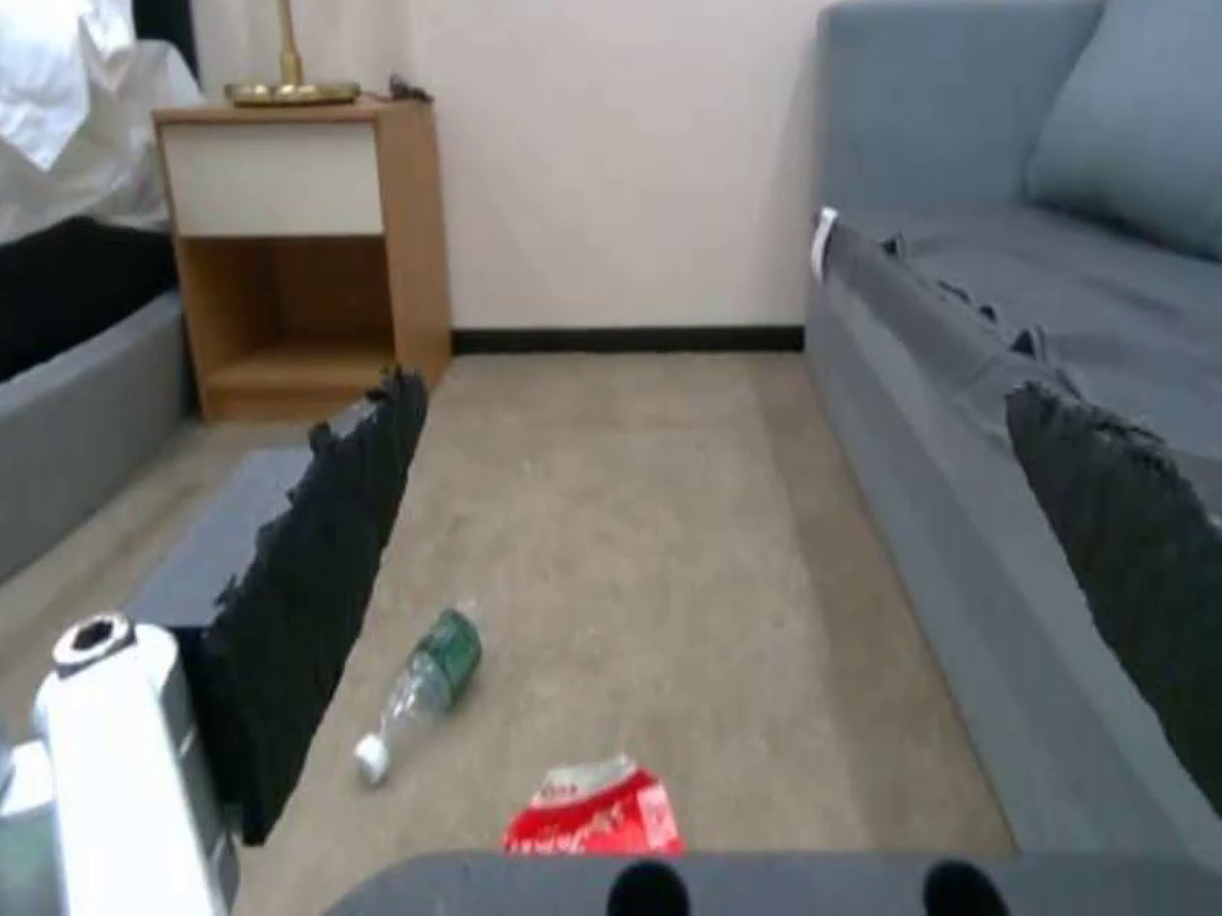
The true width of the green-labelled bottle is 2 inches.
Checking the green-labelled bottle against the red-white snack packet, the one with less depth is the red-white snack packet.
